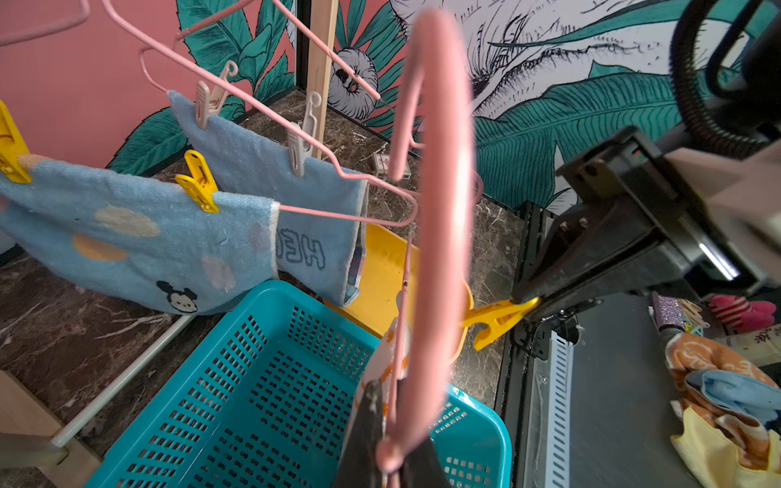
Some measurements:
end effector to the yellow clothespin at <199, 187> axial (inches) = 5.7
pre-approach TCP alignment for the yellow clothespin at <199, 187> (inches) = left: 5.7, up: 0.9
